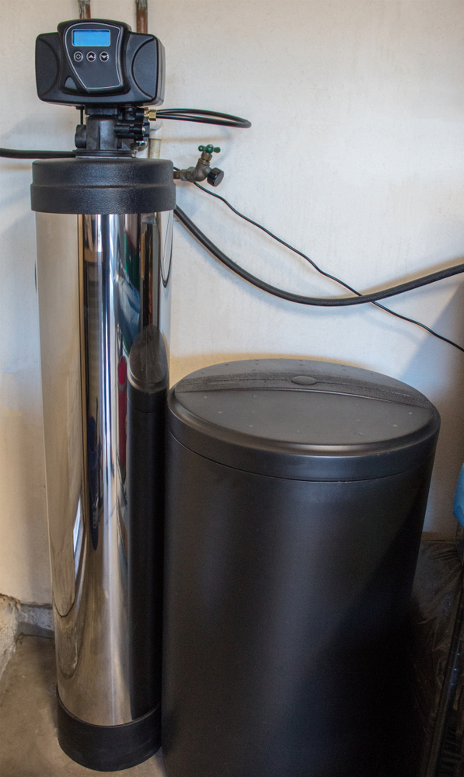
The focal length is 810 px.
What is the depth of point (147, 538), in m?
1.666
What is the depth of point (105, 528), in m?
1.622
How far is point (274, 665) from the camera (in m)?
1.397
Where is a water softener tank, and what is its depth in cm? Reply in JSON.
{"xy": [106, 442], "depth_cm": 156.8}
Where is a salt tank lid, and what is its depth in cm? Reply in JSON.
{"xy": [301, 419], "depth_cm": 139.1}
